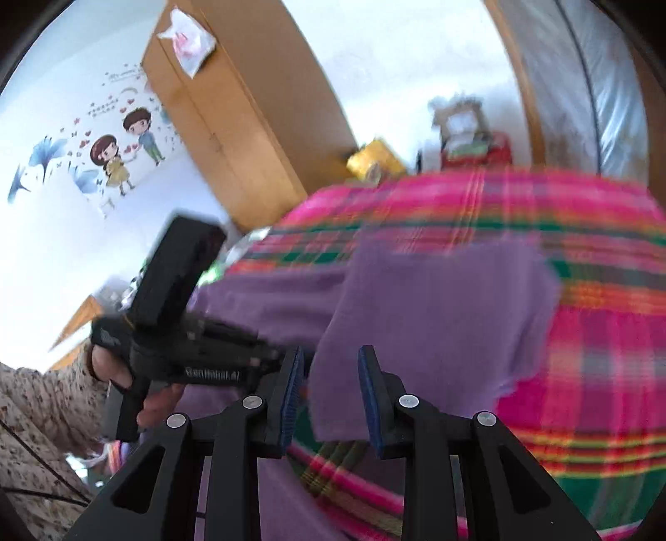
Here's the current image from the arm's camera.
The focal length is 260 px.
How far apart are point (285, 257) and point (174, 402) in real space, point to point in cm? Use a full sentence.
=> The actual distance between point (285, 257) and point (174, 402) is close to 29.4 centimeters.
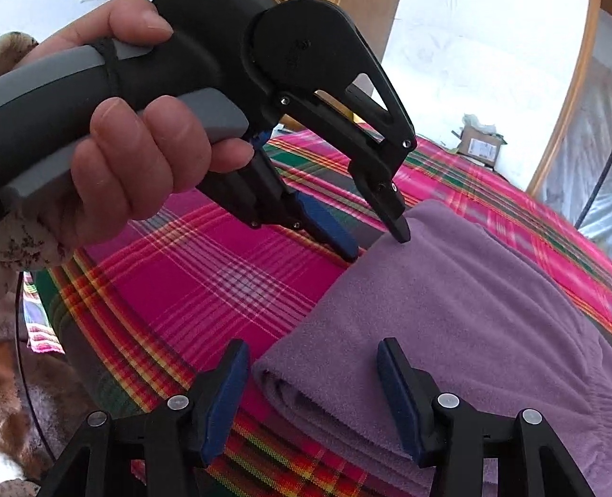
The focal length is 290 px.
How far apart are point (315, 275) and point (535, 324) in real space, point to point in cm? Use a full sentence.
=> The actual distance between point (315, 275) and point (535, 324) is close to 14.8 centimeters.
